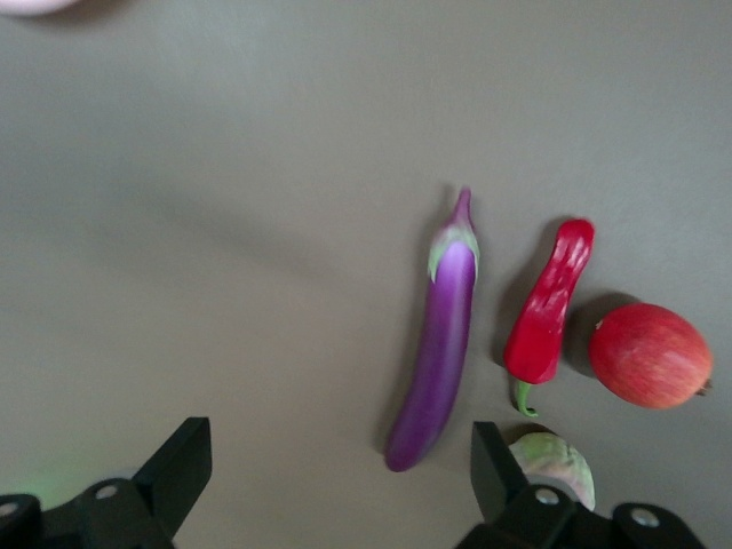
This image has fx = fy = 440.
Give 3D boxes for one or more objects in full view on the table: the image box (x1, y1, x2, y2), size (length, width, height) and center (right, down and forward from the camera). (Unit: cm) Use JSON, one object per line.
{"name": "red pomegranate", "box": [589, 303, 713, 408], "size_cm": [7.0, 6.9, 6.7], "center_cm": [20.9, 5.6, 33.7]}

